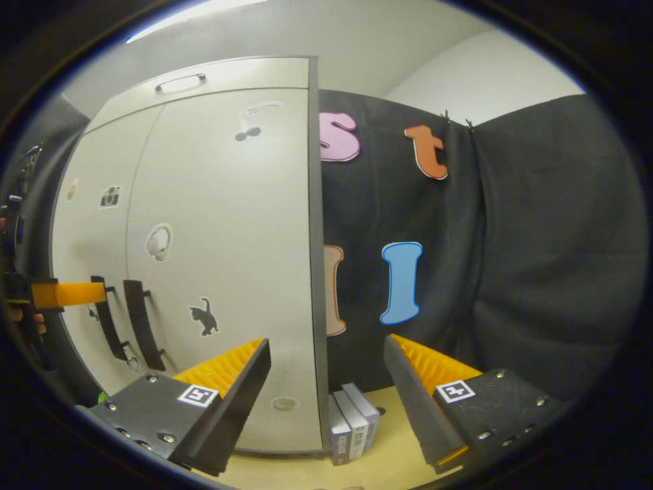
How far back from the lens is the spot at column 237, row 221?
22.9 centimeters
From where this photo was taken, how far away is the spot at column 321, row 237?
24.9 centimeters
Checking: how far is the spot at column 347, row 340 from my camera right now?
59.5 centimeters
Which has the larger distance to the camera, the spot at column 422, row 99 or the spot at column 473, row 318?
The spot at column 422, row 99
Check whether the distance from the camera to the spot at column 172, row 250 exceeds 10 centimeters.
Yes
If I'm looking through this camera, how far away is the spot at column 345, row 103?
65.5 centimeters
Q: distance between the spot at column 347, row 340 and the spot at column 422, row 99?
212.9 centimeters
